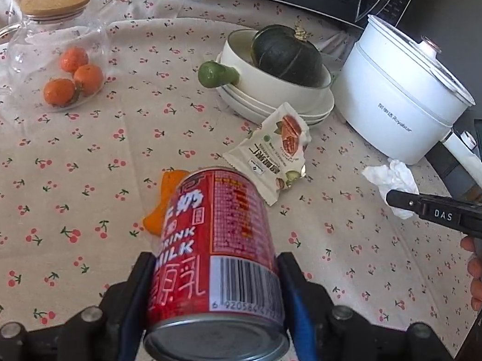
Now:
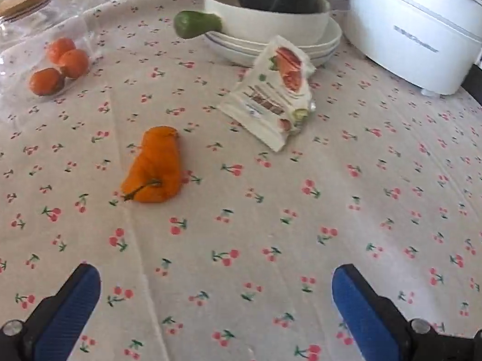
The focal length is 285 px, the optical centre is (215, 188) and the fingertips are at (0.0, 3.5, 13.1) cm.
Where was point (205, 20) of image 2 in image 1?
[226, 73]
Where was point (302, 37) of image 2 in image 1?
[304, 106]
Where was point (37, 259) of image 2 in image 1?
[57, 277]
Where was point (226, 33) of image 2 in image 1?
[241, 89]
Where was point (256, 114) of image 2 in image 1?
[258, 170]
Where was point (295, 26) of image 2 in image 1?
[300, 96]
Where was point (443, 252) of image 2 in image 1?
[390, 297]
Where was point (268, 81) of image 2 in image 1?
[271, 142]
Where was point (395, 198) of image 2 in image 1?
[357, 253]
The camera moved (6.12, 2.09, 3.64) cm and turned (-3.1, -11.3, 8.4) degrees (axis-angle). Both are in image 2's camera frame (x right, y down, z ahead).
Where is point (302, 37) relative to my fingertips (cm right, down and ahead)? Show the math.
Same point in image 1: (304, 106)
Lens distortion: too large to triangulate
Estimated depth ≈ 25.2 cm
Right of the camera ≈ 8.9 cm
Down from the camera ≈ -15.4 cm
From the fingertips = (right, down, depth) - fingertips = (8.9, -15.4, 25.2) - (0.0, 3.5, 13.1) = (8.9, -18.9, 12.1) cm
Is that point where the fingertips would close? no
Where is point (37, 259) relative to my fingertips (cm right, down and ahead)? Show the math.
Same point in image 1: (57, 277)
Lens distortion: too large to triangulate
Estimated depth ≈ 18.1 cm
Right of the camera ≈ -13.5 cm
Down from the camera ≈ 5.4 cm
From the fingertips = (right, down, depth) - fingertips = (-13.5, 5.4, 18.1) - (0.0, 3.5, 13.1) = (-13.5, 1.9, 5.0) cm
Is that point where the fingertips would close? no
